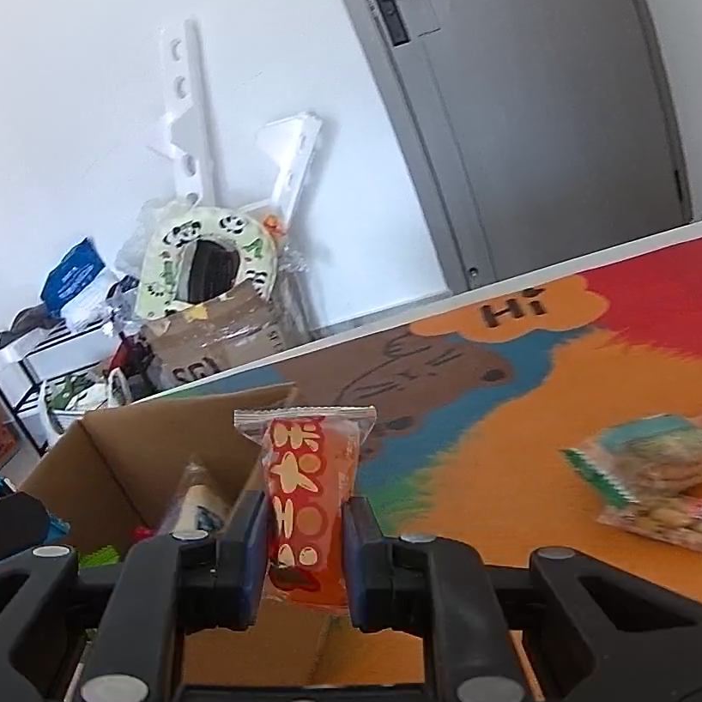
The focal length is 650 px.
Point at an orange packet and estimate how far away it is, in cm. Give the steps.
Position in the image: (310, 501)
Endpoints: (304, 408), (304, 604)
Apparent span = 604 - 408 = 196 px
Physical span ~ 4.2 cm
Distance = focal length * physical span / apparent span = 650 * 4.2 / 196 = 13.9 cm
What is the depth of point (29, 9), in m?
1.66
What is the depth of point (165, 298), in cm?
171.6
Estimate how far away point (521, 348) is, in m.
0.44
